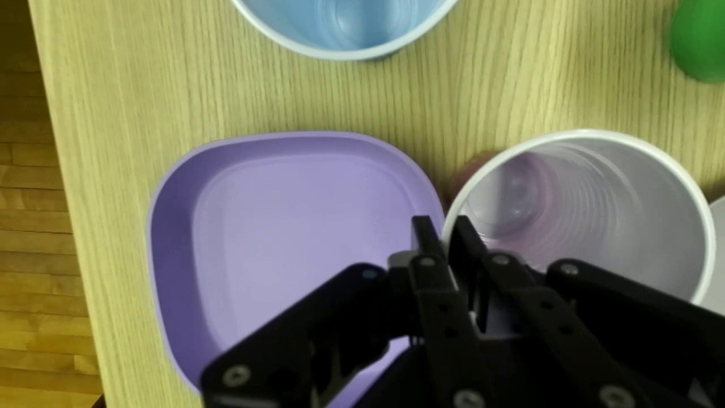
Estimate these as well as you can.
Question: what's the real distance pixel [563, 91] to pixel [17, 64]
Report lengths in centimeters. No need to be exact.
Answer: 132 centimetres

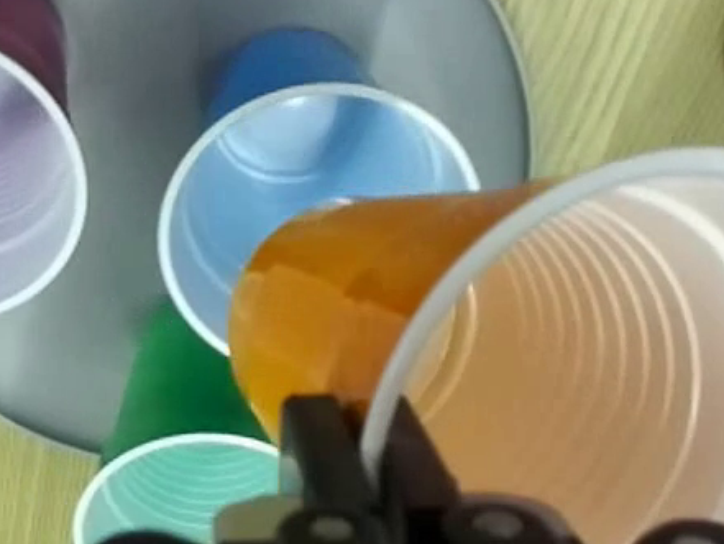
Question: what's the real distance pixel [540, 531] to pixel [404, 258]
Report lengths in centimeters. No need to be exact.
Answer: 5 centimetres

